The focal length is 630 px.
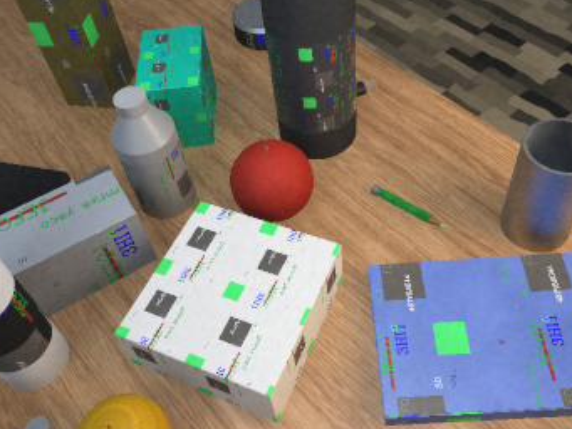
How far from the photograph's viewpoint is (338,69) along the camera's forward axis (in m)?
0.601

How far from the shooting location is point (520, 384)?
501mm

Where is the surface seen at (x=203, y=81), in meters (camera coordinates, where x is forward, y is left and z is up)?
(0.681, 0.089, 0.145)

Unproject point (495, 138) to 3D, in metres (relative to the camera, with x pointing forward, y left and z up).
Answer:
(0.687, -0.231, 0.084)

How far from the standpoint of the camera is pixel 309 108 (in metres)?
0.632

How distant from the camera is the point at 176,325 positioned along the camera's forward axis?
518 mm

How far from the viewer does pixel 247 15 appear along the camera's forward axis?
807 millimetres

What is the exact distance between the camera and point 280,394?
503 mm

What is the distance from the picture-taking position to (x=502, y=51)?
6.517 feet

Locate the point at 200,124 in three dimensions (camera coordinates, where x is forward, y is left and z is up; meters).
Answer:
(0.695, 0.095, 0.100)

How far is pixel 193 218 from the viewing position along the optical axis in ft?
1.918

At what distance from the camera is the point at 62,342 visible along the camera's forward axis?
56.8 cm
